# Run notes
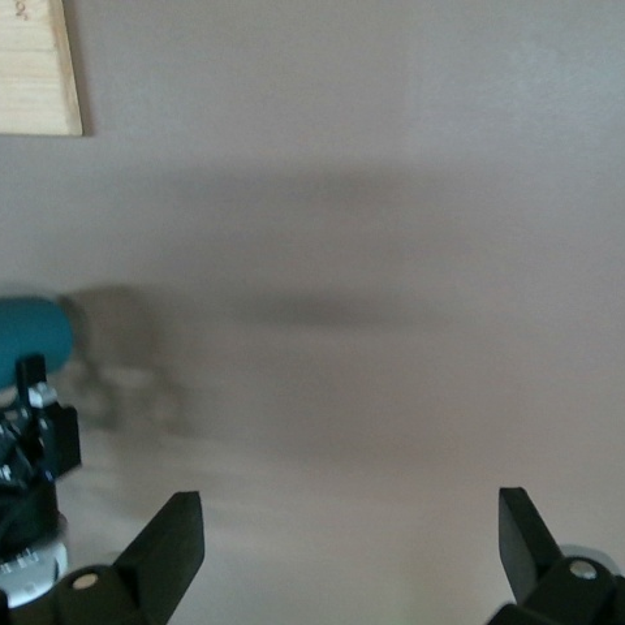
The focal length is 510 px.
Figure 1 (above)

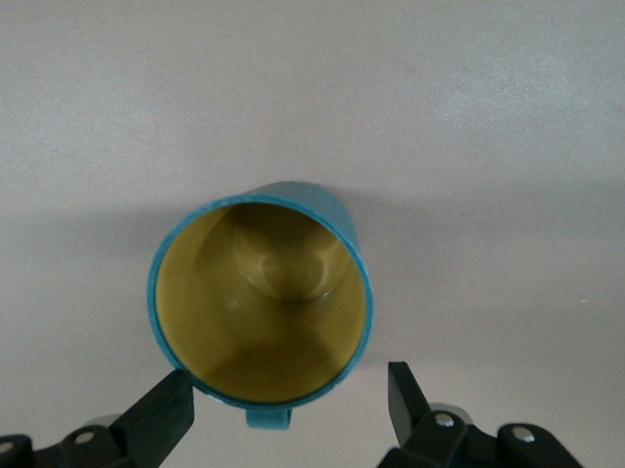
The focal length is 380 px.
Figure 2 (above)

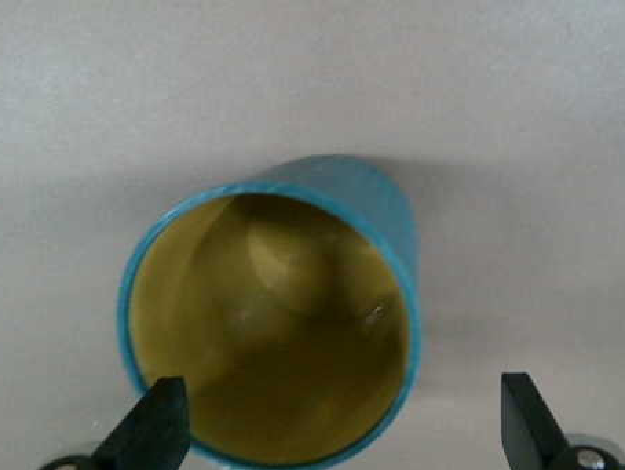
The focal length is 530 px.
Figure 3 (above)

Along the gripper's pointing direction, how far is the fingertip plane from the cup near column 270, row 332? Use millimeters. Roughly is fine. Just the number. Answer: 46
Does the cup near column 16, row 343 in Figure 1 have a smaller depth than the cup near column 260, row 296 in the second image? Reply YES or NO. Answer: NO
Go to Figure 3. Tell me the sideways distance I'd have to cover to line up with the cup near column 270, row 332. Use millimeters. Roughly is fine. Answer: left by 32
